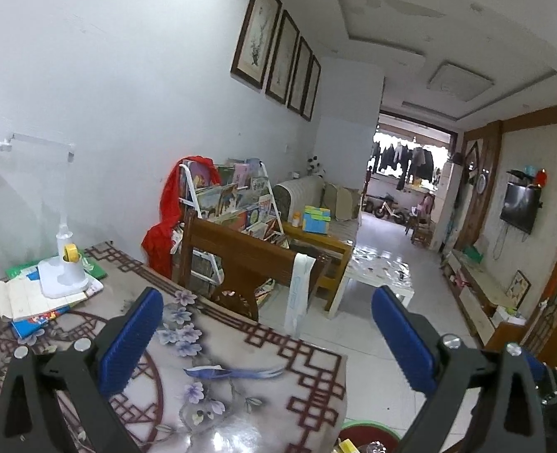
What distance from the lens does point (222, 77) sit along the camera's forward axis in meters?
1.202

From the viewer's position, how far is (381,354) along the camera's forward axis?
158.2 centimetres

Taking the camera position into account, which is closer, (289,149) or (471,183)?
(289,149)

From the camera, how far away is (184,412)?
0.342 meters

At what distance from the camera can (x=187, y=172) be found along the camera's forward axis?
1081mm

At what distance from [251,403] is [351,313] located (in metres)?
1.809

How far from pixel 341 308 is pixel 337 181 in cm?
207.1

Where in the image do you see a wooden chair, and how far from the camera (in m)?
(236, 262), 0.689 m

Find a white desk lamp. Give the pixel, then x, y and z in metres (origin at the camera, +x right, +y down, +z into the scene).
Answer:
(61,275), at (-0.581, 0.141, 0.503)

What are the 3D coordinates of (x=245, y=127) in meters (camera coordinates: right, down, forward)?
(-0.217, -0.658, 1.619)

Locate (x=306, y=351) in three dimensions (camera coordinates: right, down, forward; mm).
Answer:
(68, 297, 558)

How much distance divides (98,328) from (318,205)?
3047mm

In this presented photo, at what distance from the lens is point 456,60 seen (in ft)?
5.644

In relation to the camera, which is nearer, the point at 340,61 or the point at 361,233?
the point at 340,61

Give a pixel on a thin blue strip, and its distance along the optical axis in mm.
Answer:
(234,371), 469 mm

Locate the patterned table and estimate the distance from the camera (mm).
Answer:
[228,413], 367 mm

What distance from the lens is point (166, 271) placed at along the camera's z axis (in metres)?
1.158

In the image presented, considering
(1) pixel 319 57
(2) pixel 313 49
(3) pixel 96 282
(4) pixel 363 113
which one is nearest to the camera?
(3) pixel 96 282

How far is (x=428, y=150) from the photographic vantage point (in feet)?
15.875

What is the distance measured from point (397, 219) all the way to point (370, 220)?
2.419ft

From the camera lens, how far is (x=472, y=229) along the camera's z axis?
3.095 metres
